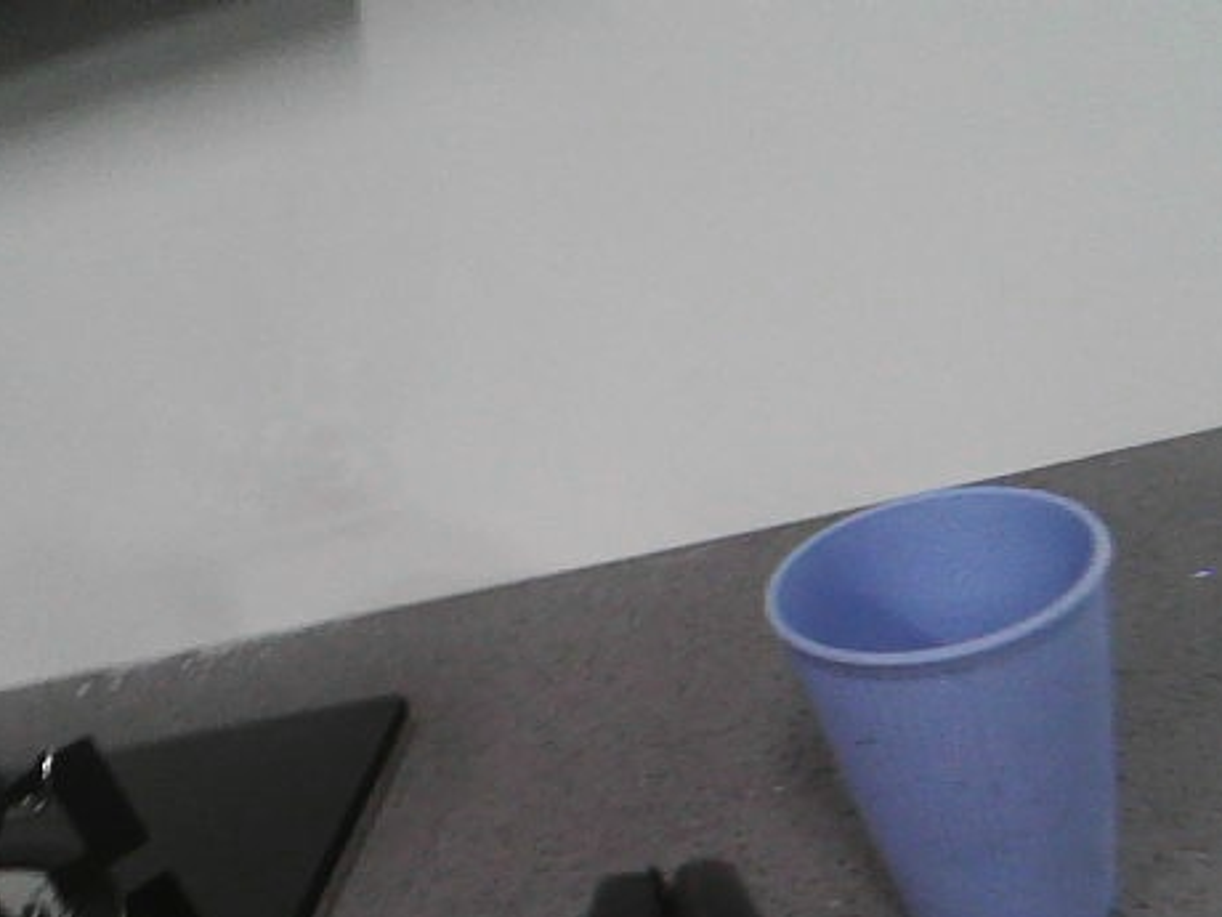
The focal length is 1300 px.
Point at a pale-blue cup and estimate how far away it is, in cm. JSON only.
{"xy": [962, 721], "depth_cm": 28.5}
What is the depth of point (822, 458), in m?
0.57
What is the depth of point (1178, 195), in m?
0.50
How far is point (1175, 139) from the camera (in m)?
0.49
